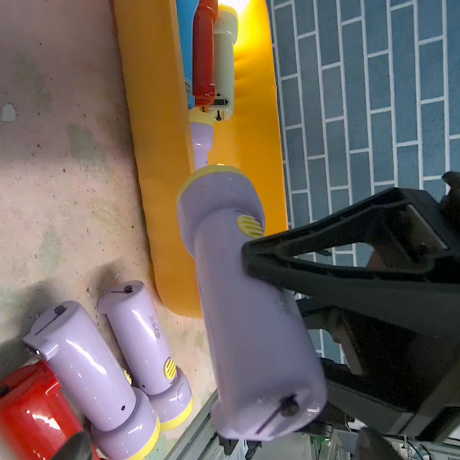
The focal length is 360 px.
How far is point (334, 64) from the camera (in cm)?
65.8
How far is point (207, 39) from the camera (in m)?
0.367
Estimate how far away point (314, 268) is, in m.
0.130
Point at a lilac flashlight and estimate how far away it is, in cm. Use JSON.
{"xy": [248, 320], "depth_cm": 12.1}
